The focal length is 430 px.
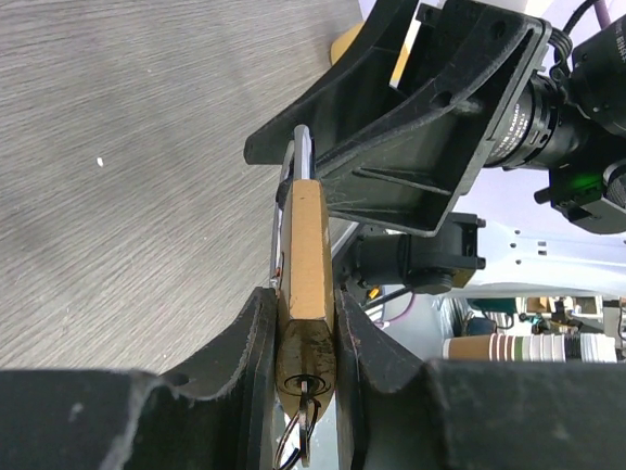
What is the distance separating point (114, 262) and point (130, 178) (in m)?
0.057

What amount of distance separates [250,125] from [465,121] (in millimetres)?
247

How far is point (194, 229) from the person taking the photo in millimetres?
326

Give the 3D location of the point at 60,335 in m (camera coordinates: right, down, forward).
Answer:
(-0.141, 0.056, 0.235)

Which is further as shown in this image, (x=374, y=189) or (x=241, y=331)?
(x=374, y=189)

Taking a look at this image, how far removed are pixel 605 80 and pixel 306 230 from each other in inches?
7.59

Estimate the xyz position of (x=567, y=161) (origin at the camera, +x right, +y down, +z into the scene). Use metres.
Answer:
(0.159, -0.046, 0.264)

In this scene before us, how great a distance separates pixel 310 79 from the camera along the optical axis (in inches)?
19.62

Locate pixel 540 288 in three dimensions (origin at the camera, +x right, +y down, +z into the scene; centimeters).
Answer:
(25.2, 5.9, 46.5)

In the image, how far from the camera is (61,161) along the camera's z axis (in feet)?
0.804

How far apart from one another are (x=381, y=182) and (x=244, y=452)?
5.69 inches

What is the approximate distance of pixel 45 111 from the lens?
24.0cm

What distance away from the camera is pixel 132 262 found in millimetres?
278

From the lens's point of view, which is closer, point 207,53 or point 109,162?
point 109,162

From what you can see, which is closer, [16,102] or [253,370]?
[253,370]

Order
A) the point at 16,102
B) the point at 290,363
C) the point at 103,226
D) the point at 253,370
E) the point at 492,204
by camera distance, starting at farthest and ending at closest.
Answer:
1. the point at 492,204
2. the point at 103,226
3. the point at 16,102
4. the point at 290,363
5. the point at 253,370

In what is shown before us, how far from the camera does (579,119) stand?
0.242 metres

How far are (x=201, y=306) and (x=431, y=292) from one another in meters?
0.262

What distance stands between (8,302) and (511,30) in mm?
265

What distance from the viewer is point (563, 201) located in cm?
27.6

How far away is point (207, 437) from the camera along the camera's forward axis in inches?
2.05

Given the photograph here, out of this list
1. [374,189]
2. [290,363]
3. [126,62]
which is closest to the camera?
[290,363]

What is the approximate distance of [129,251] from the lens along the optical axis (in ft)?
0.909
